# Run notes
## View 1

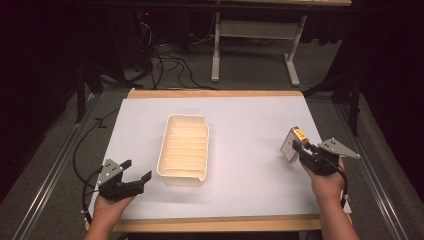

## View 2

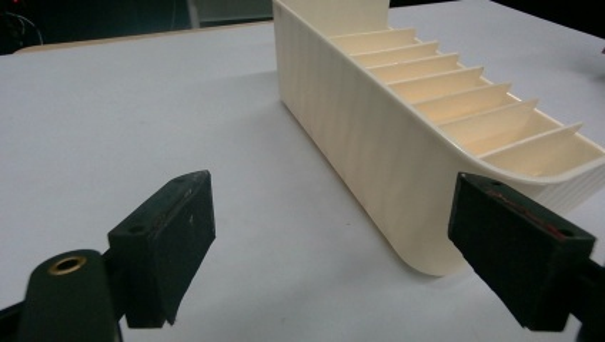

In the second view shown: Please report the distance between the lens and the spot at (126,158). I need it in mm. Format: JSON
{"answer_mm": 302}
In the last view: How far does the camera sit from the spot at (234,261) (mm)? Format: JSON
{"answer_mm": 233}
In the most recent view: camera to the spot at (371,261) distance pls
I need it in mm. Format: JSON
{"answer_mm": 243}
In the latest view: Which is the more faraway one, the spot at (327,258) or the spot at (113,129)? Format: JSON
{"answer": "spot at (113,129)"}
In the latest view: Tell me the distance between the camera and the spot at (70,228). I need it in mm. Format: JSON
{"answer_mm": 240}
